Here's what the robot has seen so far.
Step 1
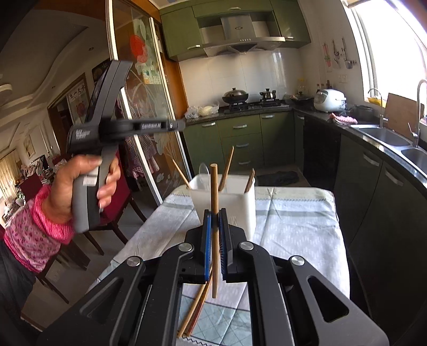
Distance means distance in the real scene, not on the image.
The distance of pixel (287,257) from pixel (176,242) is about 0.29m.
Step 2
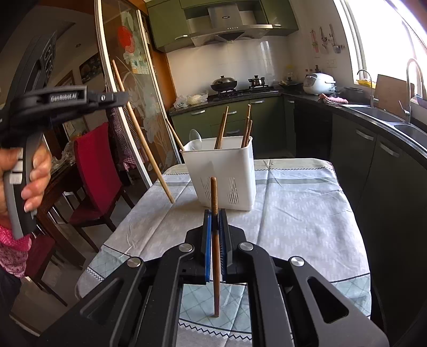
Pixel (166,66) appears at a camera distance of 1.78m.
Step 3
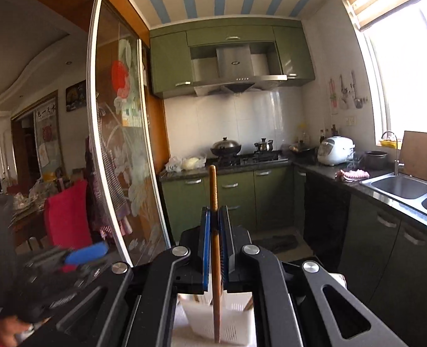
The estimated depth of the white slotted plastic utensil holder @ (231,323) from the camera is 0.27m.
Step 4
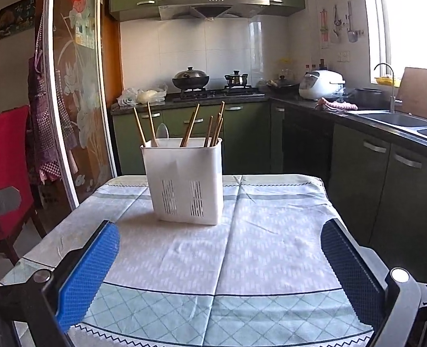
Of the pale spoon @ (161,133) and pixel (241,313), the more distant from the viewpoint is the pale spoon @ (161,133).
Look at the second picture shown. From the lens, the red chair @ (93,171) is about 0.90m away.
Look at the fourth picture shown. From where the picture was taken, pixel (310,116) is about 1.31m away.
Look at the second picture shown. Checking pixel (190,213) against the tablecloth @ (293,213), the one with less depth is the tablecloth @ (293,213).
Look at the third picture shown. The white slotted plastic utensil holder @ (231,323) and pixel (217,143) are 1.77m apart.
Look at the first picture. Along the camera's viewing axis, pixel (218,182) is 0.38m out.
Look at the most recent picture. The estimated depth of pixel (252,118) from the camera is 1.95m.
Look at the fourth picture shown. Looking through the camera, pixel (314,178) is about 0.63m away.
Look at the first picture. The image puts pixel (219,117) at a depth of 1.68m.
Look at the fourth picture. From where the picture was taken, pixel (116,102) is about 2.00m away.
